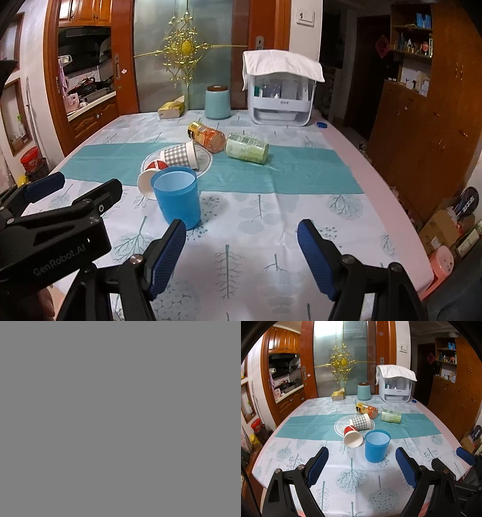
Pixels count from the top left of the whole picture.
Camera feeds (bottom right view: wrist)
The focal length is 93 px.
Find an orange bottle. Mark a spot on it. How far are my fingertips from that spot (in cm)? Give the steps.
Where the fingertips would meet: pixel (360, 447), depth ~ 13.1 cm
Orange bottle: pixel (367, 410), depth ~ 49.8 cm
Forward = object depth - fingertip depth = 49.8 - 13.1 = 36.7 cm
Right of the fingertips ~ 3.7 cm
Down from the fingertips ~ -10.6 cm
Distance = sqrt(forward**2 + right**2 + down**2) = sqrt(36.7**2 + 3.7**2 + (-10.6)**2) = 38.4 cm
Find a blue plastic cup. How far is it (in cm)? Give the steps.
Location: (377, 446)
Edge pixels: (364, 446), (388, 446)
Size in the image = 388 - 364 = 24 px
Actual size ~ 6.6 cm
Depth = focal length * actual size / size in the image = 93 * 6.6 / 24 = 25.6 cm
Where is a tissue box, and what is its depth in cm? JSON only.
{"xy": [338, 395], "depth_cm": 74.3}
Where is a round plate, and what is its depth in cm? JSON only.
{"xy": [337, 426], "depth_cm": 46.0}
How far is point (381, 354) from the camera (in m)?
0.666
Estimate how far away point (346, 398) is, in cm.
79.2
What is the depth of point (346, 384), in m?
0.845
